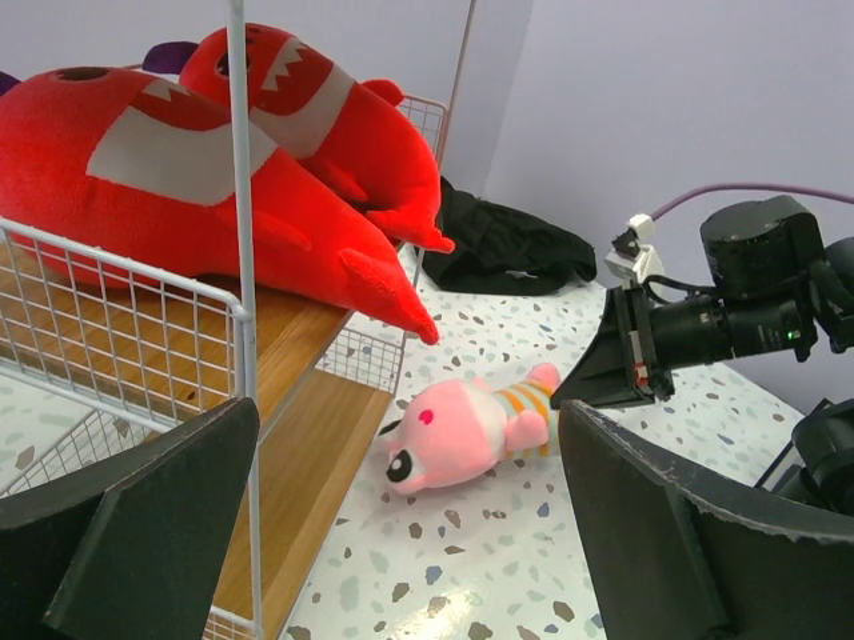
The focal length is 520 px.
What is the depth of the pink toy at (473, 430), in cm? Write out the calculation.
Actual size ≈ 7.9 cm
Edges: (464, 381), (482, 472)
Apparent size = √((482 − 464)² + (472 − 381)²) = 93 px
Distance from the camera = focal length × actual size / apparent size = 520 × 7.9 / 93 = 44.2 cm
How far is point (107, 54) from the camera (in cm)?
59.2
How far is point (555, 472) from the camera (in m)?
0.554
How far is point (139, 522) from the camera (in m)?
0.088
